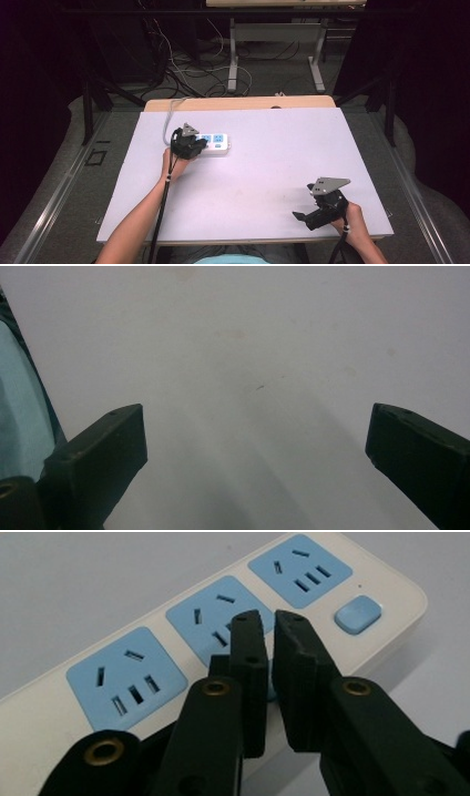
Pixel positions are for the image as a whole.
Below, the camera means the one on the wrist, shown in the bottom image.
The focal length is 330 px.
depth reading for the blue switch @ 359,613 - 0.13 meters
